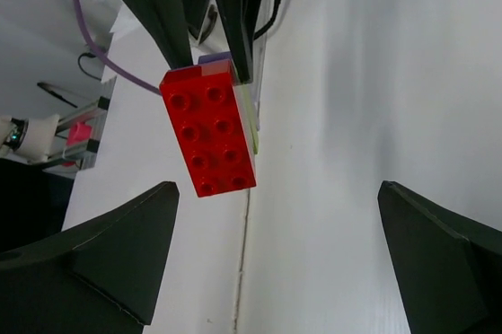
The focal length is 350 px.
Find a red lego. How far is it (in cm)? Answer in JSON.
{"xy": [200, 100], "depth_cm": 15.9}
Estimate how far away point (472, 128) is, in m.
0.306
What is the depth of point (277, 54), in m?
0.506
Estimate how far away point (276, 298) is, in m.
0.385
